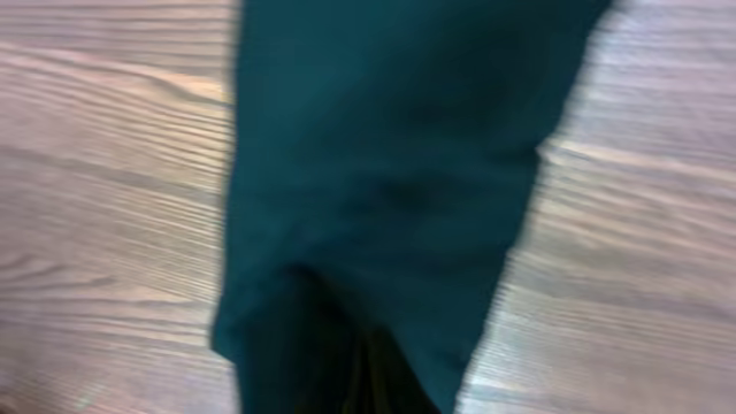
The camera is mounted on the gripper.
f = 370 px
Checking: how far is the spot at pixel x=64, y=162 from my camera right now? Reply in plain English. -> Roughly 26.7 cm from the viewpoint.
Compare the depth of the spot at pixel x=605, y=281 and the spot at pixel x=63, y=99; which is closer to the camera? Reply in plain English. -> The spot at pixel x=605, y=281 is nearer the lens.
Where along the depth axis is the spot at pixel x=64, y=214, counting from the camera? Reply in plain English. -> It's about 28.2 cm away.
